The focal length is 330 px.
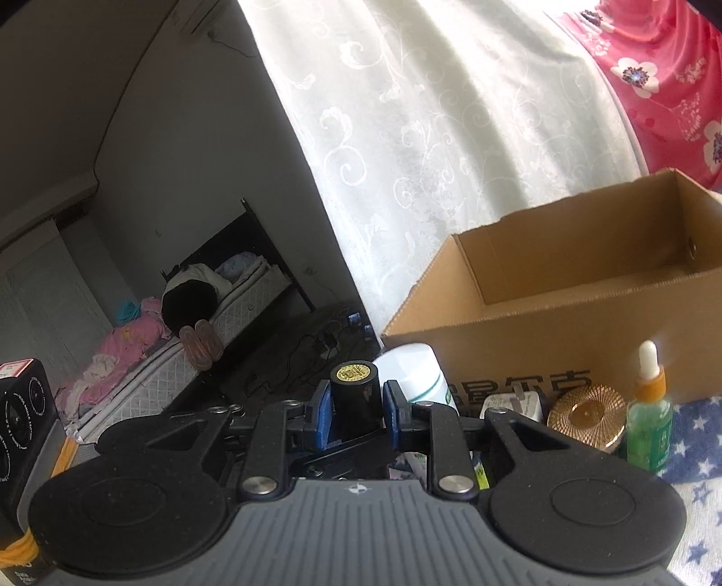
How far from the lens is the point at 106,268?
132.18 inches

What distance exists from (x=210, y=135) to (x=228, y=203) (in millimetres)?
548

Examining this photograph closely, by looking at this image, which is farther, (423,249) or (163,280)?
(163,280)

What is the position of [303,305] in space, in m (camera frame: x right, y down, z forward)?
(-0.406, -0.010, 2.499)

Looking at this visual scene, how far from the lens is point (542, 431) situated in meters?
0.07

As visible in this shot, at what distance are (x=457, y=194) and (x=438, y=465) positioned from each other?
0.71 m

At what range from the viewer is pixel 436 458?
0.07 m

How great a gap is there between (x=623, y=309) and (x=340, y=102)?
0.55 m

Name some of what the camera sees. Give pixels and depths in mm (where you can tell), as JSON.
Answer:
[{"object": "open cardboard box", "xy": [563, 315], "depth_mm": 177}, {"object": "green dropper bottle", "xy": [650, 428]}, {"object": "white pill bottle", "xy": [415, 365], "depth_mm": 217}, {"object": "gold-lidded jar", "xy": [586, 414], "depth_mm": 172}, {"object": "star-print cloth", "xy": [695, 432]}, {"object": "white plug adapter", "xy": [510, 403]}]

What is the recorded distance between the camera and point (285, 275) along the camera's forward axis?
2.36m

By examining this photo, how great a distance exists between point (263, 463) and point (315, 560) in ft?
0.09

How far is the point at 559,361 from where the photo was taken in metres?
0.20

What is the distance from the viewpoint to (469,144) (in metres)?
0.84

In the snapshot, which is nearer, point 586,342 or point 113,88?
point 586,342

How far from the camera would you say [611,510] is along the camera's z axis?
0.04m

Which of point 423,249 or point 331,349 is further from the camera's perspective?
point 331,349

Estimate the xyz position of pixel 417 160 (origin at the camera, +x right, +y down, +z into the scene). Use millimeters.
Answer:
(116, -291, 618)

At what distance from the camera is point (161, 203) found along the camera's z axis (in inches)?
102.96
